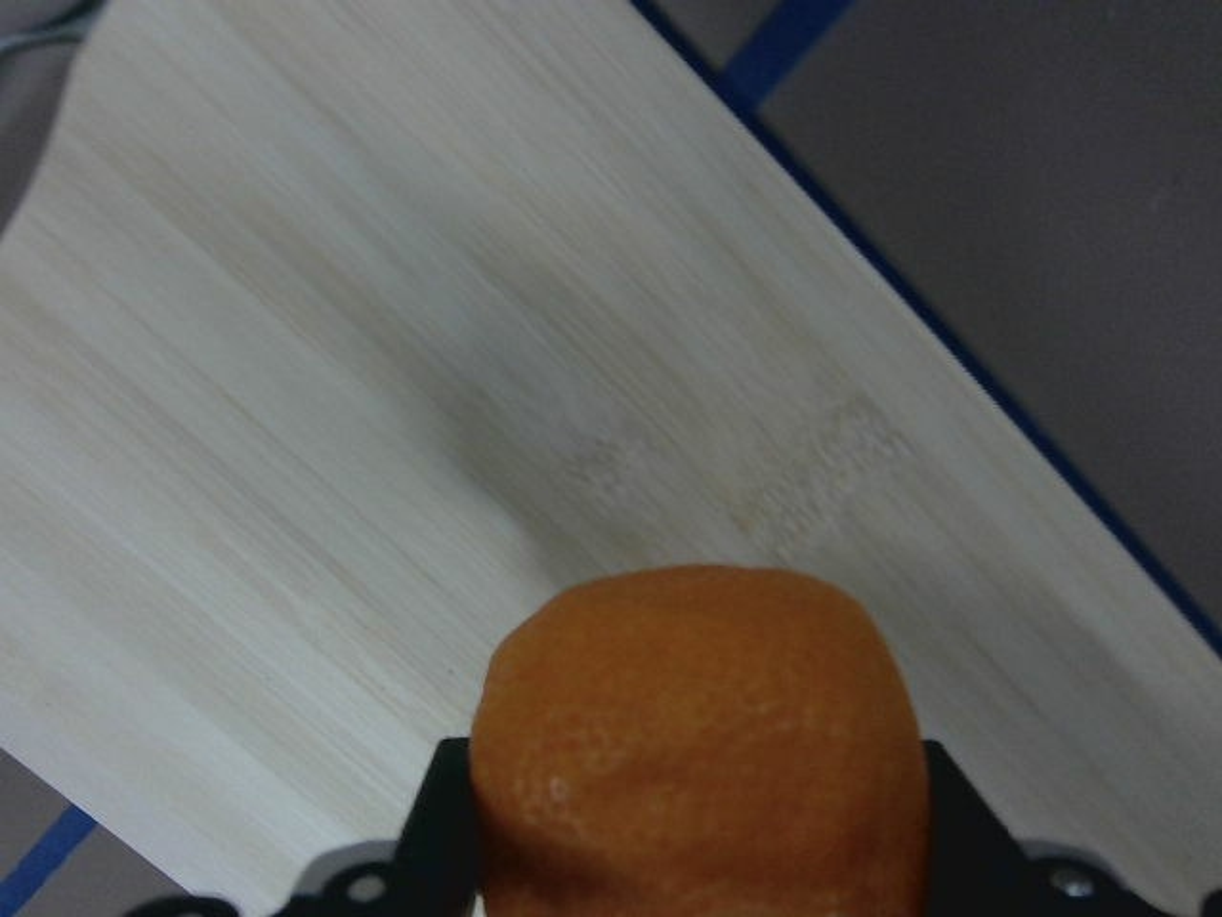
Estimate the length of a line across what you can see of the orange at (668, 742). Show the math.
Physical size ≈ 6.6 cm
Edge pixels: (472, 742), (919, 742)
Size in pixels = 919 - 472 = 447 px
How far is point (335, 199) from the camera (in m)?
0.183
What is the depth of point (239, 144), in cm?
18.3
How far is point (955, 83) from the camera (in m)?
0.176
